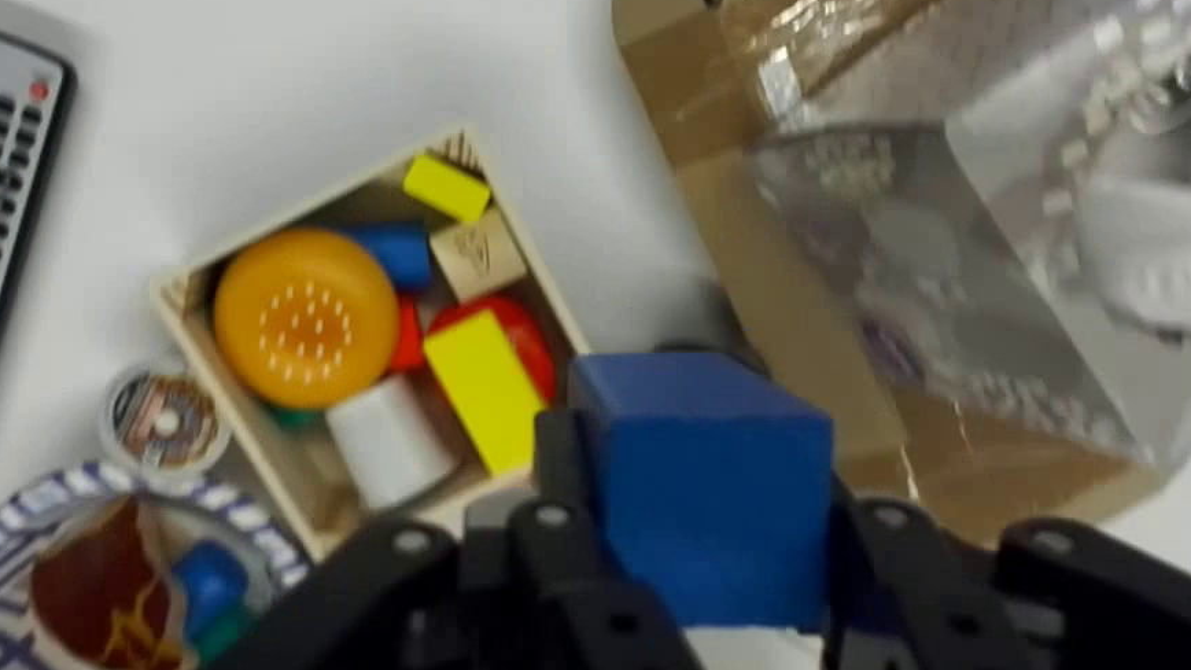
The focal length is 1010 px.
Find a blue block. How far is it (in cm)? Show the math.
Position in the image: (707, 444)
Edges: (593, 490), (829, 490)
Span in the image = 829 - 593 = 236 px
Physical span: about 3.2 cm
Distance from the camera = focal length * physical span / span in the image = 1010 * 3.2 / 236 = 13.7 cm
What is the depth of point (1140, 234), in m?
0.229
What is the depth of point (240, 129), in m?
0.392
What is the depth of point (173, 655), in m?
0.385
